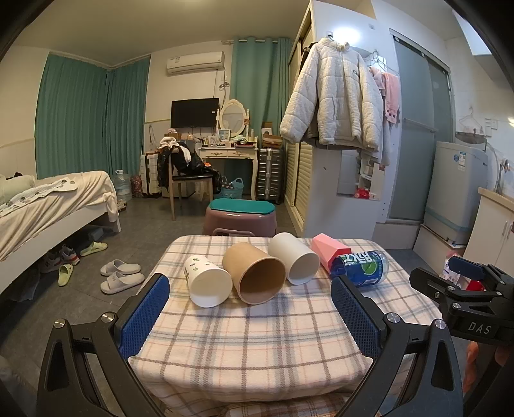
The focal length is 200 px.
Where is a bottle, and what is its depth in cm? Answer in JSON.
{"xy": [365, 268], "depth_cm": 30.6}
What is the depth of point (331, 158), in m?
1.20
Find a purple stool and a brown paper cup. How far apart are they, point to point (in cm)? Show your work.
Purple stool: pixel (227, 216), depth ≈ 85.1 cm
Brown paper cup: pixel (257, 274), depth ≈ 35.7 cm
Gap across the image ≈ 16.0 cm
Depth gap = 85.1 - 35.7 = 49.4 cm
Distance = sqrt(gap across the image^2 + depth gap^2) = sqrt(16.0^2 + 49.4^2) = 51.9 cm
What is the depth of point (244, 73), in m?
2.27
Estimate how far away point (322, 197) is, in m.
1.30
